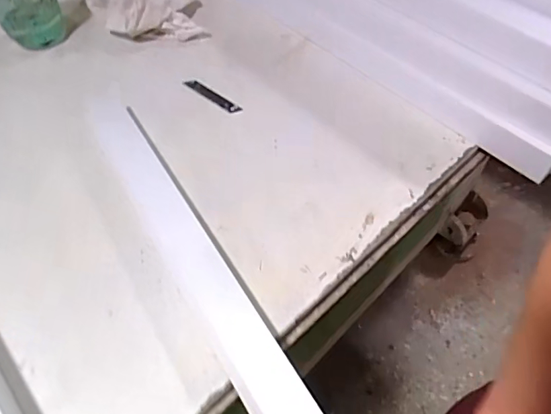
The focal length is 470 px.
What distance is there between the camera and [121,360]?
453 mm

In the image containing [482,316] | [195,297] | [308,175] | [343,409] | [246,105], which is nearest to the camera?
[195,297]

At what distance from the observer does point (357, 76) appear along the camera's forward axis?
663mm

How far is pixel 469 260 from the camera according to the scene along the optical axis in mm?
1391

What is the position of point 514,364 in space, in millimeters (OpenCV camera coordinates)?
(174, 115, 342)

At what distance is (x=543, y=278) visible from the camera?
357mm

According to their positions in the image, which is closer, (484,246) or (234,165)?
(234,165)

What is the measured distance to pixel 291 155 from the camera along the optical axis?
1.951ft

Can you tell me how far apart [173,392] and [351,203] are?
0.915 feet

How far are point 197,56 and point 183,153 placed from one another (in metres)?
0.187

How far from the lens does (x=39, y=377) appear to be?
1.435ft

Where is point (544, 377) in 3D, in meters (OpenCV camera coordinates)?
(0.189, 0.120, 0.330)

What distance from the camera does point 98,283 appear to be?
1.640ft

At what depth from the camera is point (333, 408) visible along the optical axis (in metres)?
1.186

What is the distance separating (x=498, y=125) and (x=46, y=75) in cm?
64.5

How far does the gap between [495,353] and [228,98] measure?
1033mm

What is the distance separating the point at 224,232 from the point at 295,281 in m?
0.100

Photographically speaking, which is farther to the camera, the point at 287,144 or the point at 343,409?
the point at 343,409

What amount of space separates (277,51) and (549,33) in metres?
0.359

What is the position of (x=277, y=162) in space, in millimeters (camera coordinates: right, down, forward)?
(2, -56, 590)

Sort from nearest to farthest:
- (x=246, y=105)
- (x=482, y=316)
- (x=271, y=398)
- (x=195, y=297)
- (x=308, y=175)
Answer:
(x=271, y=398), (x=195, y=297), (x=308, y=175), (x=246, y=105), (x=482, y=316)

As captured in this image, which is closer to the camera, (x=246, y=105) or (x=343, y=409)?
(x=246, y=105)

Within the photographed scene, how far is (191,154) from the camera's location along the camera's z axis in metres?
0.608
